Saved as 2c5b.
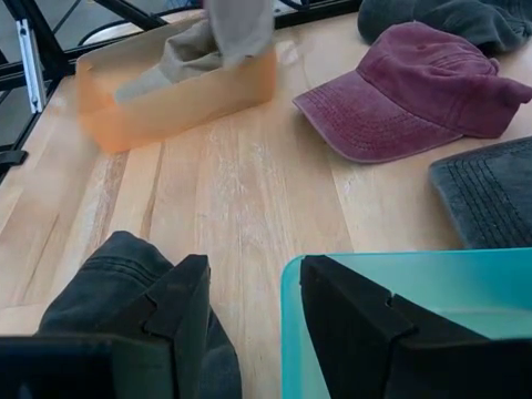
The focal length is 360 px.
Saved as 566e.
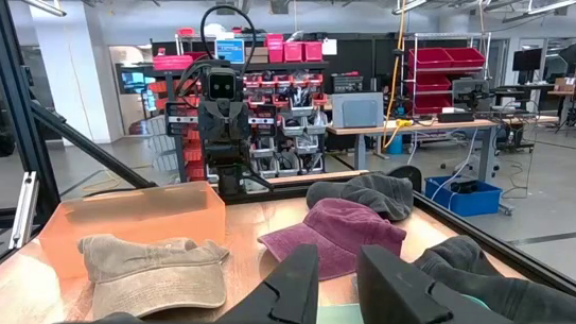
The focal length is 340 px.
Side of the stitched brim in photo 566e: left.
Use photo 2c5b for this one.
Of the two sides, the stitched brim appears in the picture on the right.
